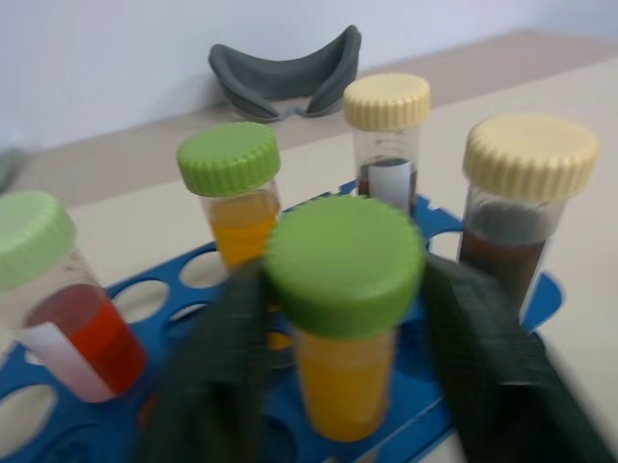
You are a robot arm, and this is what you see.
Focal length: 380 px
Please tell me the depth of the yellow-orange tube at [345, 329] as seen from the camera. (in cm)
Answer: approximately 8.1 cm
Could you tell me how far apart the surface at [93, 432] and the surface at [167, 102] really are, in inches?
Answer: approximately 17.8 in
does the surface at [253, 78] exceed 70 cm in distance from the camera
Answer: no
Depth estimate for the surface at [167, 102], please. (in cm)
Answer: approximately 49.8 cm
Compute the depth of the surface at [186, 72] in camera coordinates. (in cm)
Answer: approximately 48.7 cm
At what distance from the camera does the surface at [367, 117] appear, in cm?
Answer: approximately 15.0 cm
